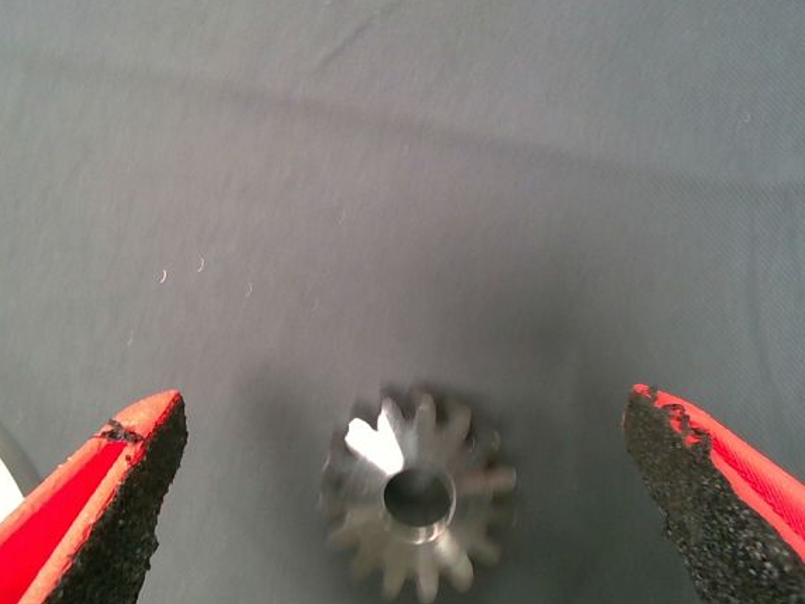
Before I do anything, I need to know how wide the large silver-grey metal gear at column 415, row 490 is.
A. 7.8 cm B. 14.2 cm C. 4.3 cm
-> C. 4.3 cm
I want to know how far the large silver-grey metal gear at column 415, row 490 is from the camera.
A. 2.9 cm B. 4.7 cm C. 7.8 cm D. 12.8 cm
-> D. 12.8 cm
